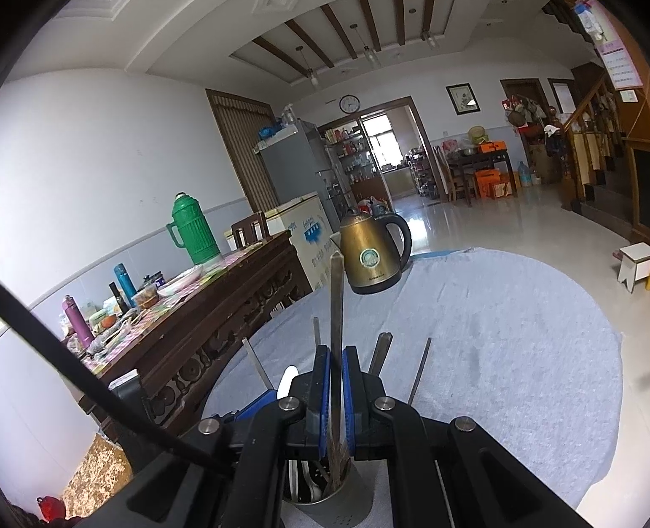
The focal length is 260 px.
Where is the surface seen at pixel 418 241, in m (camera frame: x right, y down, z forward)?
(1.111, -0.283, 2.932)

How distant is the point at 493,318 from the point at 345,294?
1.435 ft

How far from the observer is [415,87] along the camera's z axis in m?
3.853

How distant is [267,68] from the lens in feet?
9.963

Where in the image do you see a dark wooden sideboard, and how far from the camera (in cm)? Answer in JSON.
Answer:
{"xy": [227, 304], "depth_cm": 71.6}

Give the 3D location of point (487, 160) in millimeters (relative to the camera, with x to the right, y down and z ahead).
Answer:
(2727, -1810, 3477)

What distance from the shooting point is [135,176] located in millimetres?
1493

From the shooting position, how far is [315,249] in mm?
2381

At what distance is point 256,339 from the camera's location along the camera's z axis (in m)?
0.700

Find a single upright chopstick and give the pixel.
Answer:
(337, 300)

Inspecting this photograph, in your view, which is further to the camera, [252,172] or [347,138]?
[347,138]

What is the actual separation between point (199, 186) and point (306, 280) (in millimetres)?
1703

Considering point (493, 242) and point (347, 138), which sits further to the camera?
point (347, 138)

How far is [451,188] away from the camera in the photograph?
14.016ft

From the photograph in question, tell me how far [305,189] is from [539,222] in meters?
2.918

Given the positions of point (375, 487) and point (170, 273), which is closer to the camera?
point (375, 487)

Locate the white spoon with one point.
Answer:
[287,380]

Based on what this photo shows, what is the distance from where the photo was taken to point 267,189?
10.834ft

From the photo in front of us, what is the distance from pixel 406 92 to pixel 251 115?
114.31 inches

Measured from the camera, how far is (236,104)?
315.1 cm

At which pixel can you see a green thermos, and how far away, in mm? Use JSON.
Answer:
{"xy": [194, 228], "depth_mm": 946}
